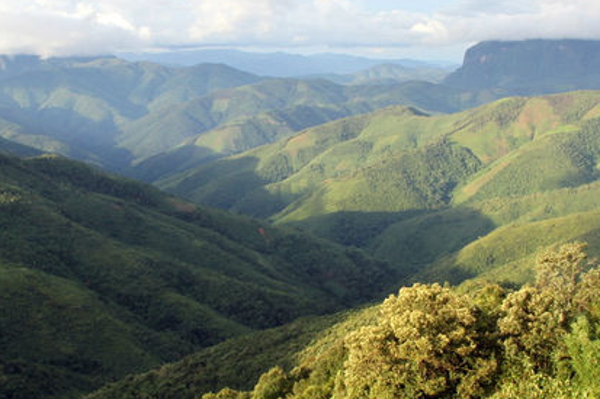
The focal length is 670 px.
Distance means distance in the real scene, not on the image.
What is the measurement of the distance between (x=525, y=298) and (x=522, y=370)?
4447 millimetres

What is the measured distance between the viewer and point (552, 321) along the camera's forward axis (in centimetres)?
2712

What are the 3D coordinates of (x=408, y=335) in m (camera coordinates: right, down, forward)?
(4.13, 5.40, 26.90)

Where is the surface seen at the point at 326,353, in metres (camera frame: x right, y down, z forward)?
(1.41, 9.41, 40.99)

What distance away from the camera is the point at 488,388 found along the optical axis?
25.9 meters

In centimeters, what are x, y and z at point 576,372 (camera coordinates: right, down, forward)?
(943, 606, 2453)

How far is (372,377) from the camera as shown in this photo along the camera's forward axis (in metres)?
27.0

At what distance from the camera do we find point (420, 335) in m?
26.8

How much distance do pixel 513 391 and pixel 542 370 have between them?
12.1 feet

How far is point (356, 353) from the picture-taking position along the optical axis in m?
27.9

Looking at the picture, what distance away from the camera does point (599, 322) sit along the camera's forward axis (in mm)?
26742

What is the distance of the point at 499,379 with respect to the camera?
26087 mm

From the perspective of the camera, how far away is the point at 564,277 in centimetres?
3604

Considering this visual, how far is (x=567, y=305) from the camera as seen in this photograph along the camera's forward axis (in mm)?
28597
